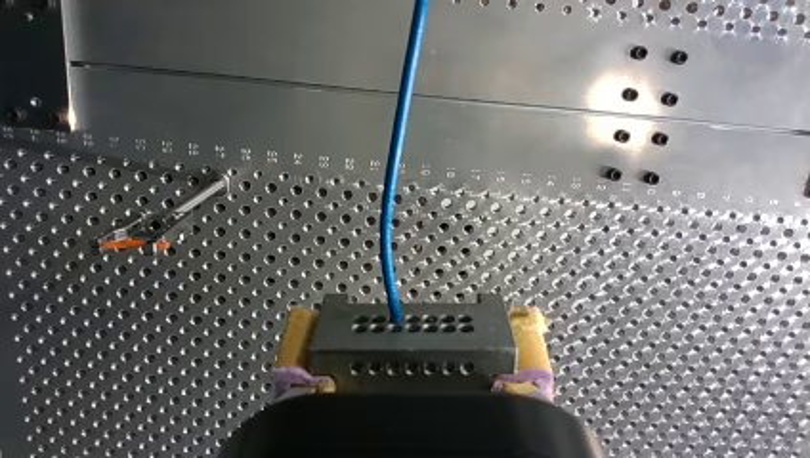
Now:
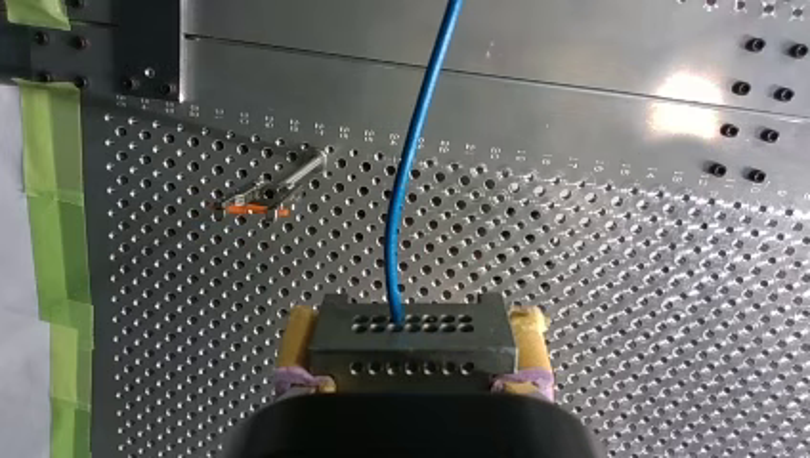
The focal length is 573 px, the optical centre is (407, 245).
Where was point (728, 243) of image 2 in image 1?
[630, 244]
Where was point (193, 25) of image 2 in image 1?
[80, 52]
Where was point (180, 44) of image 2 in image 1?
[66, 72]
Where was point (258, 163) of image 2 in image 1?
[159, 189]
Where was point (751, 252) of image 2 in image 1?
[653, 252]
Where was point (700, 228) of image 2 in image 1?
[602, 231]
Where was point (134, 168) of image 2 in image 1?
[28, 202]
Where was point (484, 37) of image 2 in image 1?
[379, 54]
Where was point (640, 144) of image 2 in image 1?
[539, 153]
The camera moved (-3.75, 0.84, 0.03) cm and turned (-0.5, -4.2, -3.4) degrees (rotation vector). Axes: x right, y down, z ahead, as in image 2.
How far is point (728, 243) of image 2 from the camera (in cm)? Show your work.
In image 1: (630, 244)
Lens distortion: small
With the camera's turn undone = (630, 244) rotated by (0.5, 4.2, 3.4) degrees = (680, 254)
Shift in x = 680 − 728 = -48 px
Pixels from centre = 680 − 407 = 273 px
Depth = (focal length × move right − pixels from centre × move ahead) ÷ shift = (573 × (-3.75) − 273 × 0.03) ÷ (-48) = (-2148.75 − 8.19) ÷ (-48) = -2156.94 ÷ (-48) = 44.9 cm
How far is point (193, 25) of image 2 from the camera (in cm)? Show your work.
In image 1: (80, 52)
Lens distortion: small
With the camera's turn undone = (80, 52) rotated by (0.5, 4.2, 3.4) degrees = (144, 36)
Shift in x = 144 − 193 = -49 px
Pixels from centre = 144 − 407 = -263 px
Depth = (focal length × move right − pixels from centre × move ahead) ÷ shift = (573 × (-3.75) − (-263) × 0.03) ÷ (-49) = (-2148.75 − (-7.89)) ÷ (-49) = -2140.86 ÷ (-49) = 43.7 cm
